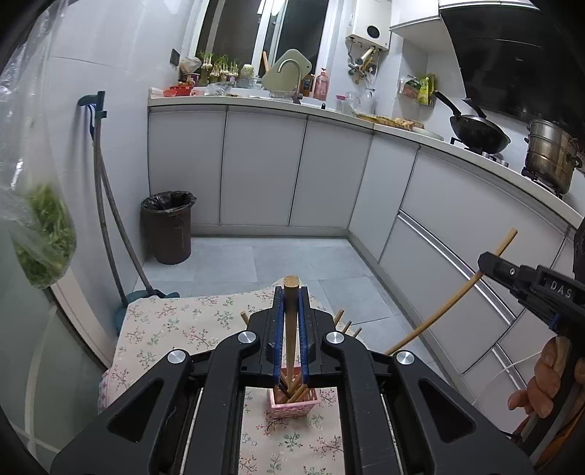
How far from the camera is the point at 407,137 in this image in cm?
86.3

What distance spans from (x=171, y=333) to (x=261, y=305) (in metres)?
0.24

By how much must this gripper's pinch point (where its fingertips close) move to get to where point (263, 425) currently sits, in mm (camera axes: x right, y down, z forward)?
(-52, 303, 169)

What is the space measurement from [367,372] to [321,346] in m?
0.02

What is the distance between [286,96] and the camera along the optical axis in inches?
50.76

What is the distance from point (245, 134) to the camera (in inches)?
39.29

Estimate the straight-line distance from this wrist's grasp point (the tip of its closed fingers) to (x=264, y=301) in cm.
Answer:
45.5

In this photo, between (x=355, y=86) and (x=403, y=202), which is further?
(x=355, y=86)

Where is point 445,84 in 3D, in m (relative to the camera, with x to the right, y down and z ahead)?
(1.061, -1.067, 1.011)

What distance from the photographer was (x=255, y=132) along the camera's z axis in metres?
1.00

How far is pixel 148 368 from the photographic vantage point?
336 mm

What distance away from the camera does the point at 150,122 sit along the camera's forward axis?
823 millimetres

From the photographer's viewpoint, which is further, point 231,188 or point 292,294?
point 231,188

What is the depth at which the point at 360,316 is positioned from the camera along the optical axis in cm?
92.0

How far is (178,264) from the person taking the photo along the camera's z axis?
1.01m

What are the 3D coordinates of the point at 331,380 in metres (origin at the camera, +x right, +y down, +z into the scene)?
(0.013, 0.049, 0.066)

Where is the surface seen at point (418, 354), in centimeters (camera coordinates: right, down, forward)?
(52.8, 48.9, 74.4)

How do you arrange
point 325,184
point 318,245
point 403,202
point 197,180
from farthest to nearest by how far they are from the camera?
point 318,245 → point 325,184 → point 197,180 → point 403,202

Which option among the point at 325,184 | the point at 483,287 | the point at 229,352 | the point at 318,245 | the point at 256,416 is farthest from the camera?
the point at 318,245

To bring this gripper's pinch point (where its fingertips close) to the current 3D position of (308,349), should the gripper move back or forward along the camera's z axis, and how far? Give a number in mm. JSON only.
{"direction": "back", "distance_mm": 55}

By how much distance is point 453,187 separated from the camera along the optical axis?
669mm

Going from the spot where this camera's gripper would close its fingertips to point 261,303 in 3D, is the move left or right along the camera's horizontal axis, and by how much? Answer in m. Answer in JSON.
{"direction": "left", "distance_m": 0.080}

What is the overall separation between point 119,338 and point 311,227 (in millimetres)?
1185

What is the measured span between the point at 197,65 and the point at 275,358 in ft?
5.64

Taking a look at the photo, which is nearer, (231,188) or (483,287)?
(483,287)

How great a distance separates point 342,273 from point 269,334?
113.5cm

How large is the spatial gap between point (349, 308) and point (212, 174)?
927 millimetres
